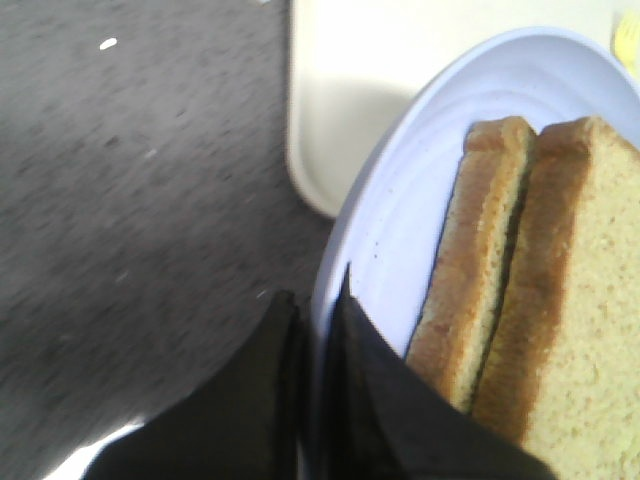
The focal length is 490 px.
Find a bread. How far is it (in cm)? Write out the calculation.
Position in the image: (447, 347)
Edges: (438, 250), (507, 268)
Apparent span = √((507 - 438)² + (268 - 250)²) = 71 px
Physical span ≈ 2.5 cm
Distance = focal length × physical span / apparent span = 490 × 2.5 / 71 = 17.3 cm
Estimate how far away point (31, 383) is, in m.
0.179
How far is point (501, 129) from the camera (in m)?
0.181
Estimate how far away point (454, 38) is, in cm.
32.6
